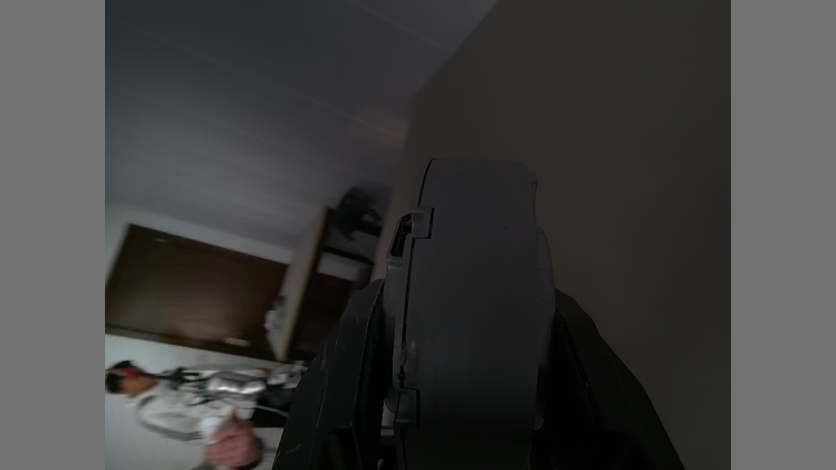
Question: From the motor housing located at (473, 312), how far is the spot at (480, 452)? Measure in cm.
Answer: roughly 2.5 centimeters

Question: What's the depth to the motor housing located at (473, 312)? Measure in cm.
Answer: Maybe 6.9 centimeters.

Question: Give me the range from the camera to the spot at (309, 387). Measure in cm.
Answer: The spot at (309, 387) sits about 6.3 centimeters away.

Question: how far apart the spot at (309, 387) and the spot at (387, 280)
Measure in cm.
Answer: It comes to 2.4 centimeters.

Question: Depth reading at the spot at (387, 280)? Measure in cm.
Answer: 7.8 centimeters from the camera.

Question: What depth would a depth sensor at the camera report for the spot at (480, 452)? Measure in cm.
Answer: About 6.8 centimeters from the camera.

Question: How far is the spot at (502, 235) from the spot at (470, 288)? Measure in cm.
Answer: It's about 1.3 centimeters.

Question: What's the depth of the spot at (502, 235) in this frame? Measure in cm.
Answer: Its depth is about 7.7 centimeters.

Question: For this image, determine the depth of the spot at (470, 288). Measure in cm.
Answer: I'd estimate 7.1 centimeters.

